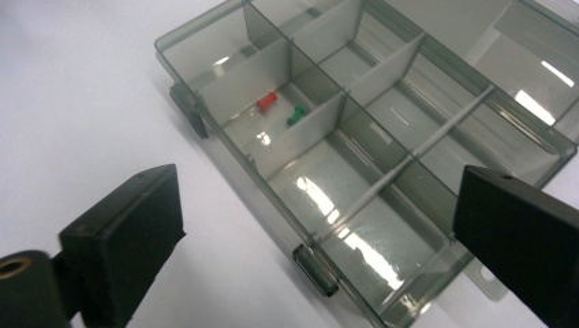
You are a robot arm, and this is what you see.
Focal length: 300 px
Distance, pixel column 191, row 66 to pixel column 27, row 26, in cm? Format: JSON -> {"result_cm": 15.0}
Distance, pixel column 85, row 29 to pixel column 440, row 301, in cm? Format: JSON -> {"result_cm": 30.9}
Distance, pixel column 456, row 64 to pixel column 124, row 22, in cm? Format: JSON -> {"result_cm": 24.2}
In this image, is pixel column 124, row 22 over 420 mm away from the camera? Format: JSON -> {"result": false}
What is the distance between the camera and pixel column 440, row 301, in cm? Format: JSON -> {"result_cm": 15.5}
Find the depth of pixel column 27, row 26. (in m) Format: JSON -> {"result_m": 0.234}
